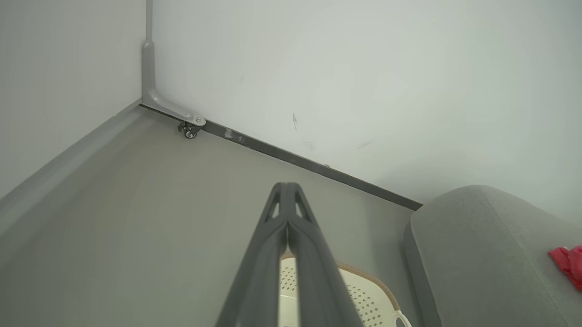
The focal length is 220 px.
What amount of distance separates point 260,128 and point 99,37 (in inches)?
18.99

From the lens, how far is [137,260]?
461 mm

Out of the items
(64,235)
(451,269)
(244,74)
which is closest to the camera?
(64,235)

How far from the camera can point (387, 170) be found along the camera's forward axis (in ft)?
2.877

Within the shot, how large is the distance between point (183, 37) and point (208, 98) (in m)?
0.186

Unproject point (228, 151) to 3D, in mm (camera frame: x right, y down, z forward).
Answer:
(-225, -79, 791)

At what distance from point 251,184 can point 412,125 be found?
1.862ft

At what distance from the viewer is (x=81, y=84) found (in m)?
0.454

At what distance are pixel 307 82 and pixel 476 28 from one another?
447mm

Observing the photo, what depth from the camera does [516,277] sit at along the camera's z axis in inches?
16.46

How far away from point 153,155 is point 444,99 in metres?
0.885

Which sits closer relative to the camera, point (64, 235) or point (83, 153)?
point (64, 235)

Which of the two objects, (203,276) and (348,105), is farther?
(348,105)

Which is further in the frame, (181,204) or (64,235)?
(181,204)

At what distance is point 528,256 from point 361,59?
60.2cm

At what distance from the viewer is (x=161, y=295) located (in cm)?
43.9

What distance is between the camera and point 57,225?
435mm

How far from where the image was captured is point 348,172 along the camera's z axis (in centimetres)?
90.7

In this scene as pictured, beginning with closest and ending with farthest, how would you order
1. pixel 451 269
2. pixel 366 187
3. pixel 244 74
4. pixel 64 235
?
pixel 64 235, pixel 451 269, pixel 244 74, pixel 366 187

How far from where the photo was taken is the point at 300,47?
605 millimetres

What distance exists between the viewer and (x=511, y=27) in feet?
1.655

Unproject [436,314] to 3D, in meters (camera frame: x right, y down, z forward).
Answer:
(0.364, 0.356, 0.535)

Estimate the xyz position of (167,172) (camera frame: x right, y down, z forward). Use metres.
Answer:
(-0.354, -0.002, 0.631)
